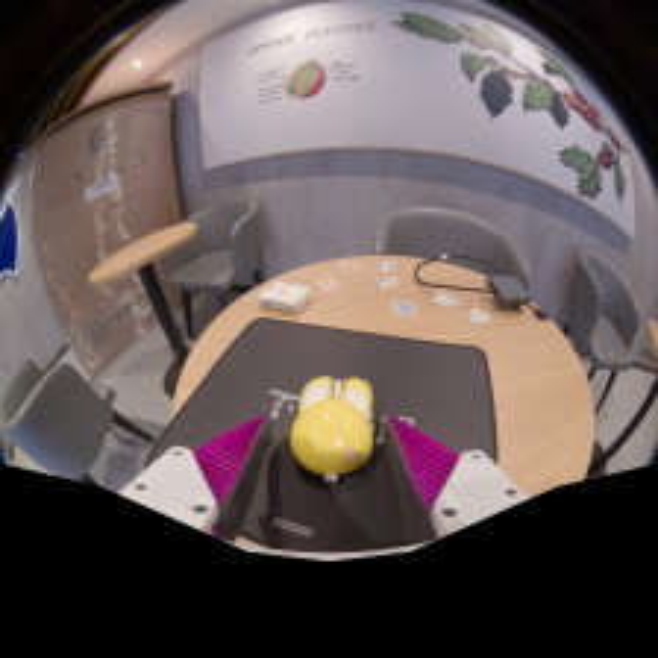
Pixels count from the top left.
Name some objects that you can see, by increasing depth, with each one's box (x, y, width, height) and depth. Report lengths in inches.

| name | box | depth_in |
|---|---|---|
| yellow toy | [291, 376, 82, 103] | 6.3 |
| round wooden table | [173, 256, 423, 240] | 8.3 |
| black mat | [147, 320, 349, 229] | 9.1 |
| small sticker | [470, 308, 21, 15] | 12.9 |
| white card box | [258, 282, 53, 32] | 13.9 |
| small sticker | [391, 300, 26, 17] | 13.9 |
| small sticker | [432, 294, 29, 14] | 14.2 |
| small sticker | [376, 276, 24, 15] | 16.1 |
| small sticker | [314, 276, 24, 15] | 16.5 |
| round wooden table | [88, 223, 109, 174] | 26.0 |
| gray chair | [376, 206, 153, 82] | 39.1 |
| gray chair | [167, 200, 94, 138] | 62.3 |

